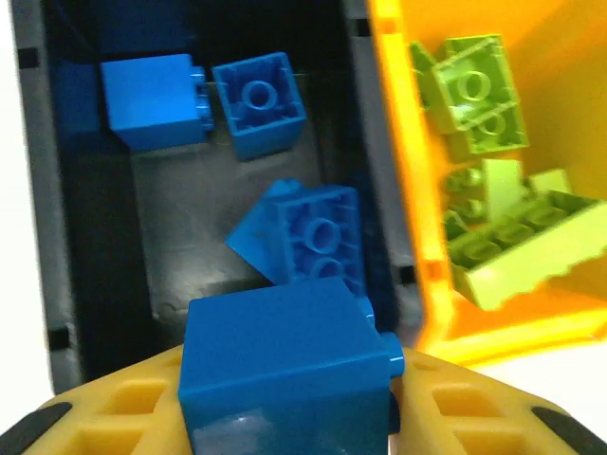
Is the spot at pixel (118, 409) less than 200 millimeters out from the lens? yes
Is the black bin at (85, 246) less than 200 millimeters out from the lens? yes
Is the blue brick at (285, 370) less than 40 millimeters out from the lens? no
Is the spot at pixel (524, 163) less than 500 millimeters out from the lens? yes
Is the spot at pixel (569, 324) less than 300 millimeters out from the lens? yes
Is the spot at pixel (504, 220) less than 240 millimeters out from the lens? yes
